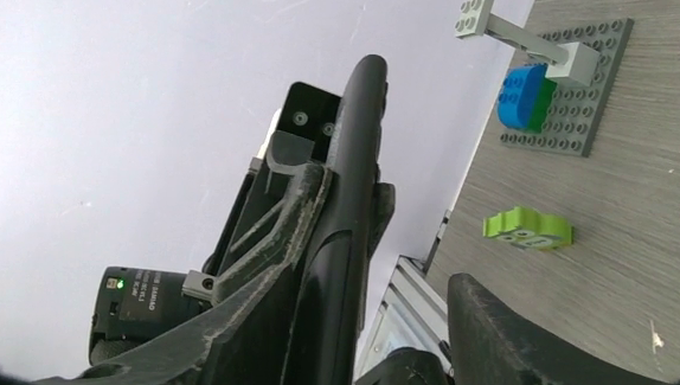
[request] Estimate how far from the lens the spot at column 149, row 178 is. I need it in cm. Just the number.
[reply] 61.2
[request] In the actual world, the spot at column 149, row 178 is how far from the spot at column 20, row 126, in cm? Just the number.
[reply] 13.5
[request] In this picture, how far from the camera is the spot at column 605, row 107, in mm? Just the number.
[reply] 448
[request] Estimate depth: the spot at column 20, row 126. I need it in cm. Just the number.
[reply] 56.4
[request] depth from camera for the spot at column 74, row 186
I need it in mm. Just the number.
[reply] 594
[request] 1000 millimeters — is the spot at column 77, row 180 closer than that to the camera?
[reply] yes
